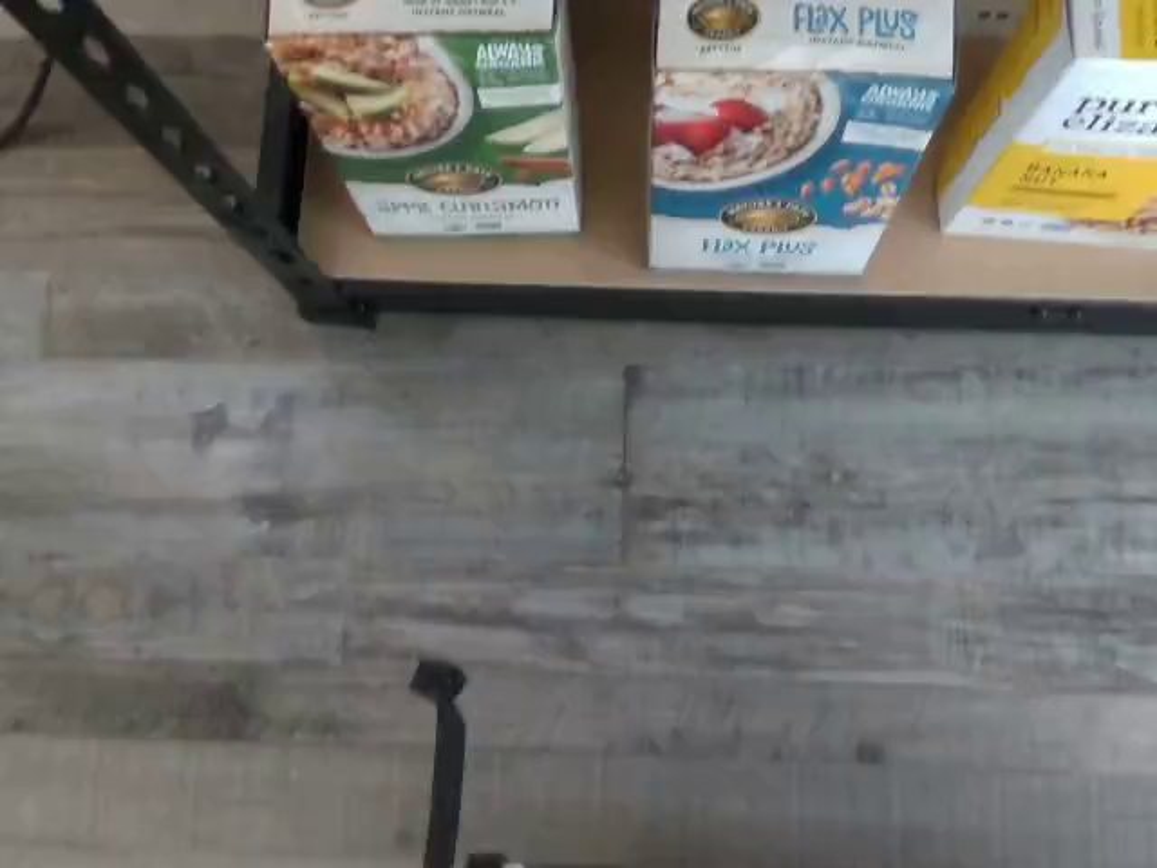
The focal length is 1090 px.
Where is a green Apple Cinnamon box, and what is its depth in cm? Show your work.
Position in the image: (447, 127)
Edge pixels: (310, 117), (573, 117)
Span in the image = 573 - 310 = 263 px
Real span ~ 12.5 cm
Depth = focal length * real span / span in the image = 1090 * 12.5 / 263 = 51.8 cm
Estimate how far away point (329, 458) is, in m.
0.726
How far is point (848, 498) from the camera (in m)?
0.700
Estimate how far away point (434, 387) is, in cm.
73.1
